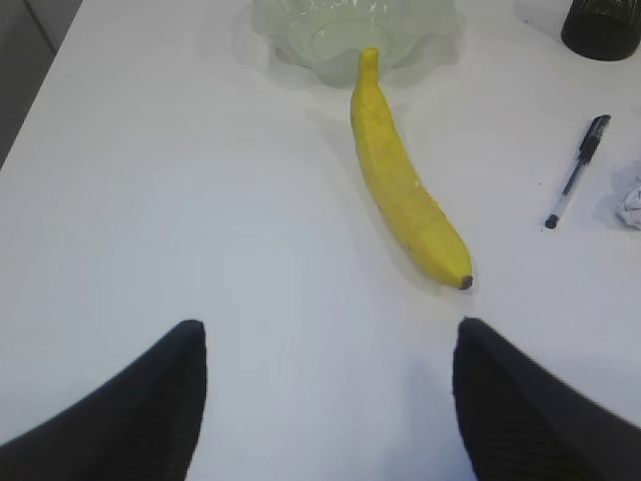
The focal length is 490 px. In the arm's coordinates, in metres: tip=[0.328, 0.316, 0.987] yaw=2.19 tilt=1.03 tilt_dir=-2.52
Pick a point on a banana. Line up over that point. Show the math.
Banana: pixel (406, 186)
Spot straight below the gripper: below the image
Gap right in the image ≈ 0.063 m
Gap up in the image ≈ 0.214 m
Image right, in the arm's axes = (cos(yaw), sin(yaw)) = (cos(2.19), sin(2.19)) = (-0.580, 0.814)
Image up, in the arm's axes = (-sin(yaw), cos(yaw)) = (-0.814, -0.580)
Move = gap right · image right + gap up · image up = 0.063 · (-0.580, 0.814) + 0.214 · (-0.814, -0.580) = (-0.211, -0.073) m
New position = tip + move = (0.328, 0.316) + (-0.211, -0.073) = (0.117, 0.243) m
Distance to move = √((-0.211)² + (-0.073)²) = 0.223 m
Lined up before moving (within 0.02 m)? 0.223 ≥ 0.02, so no
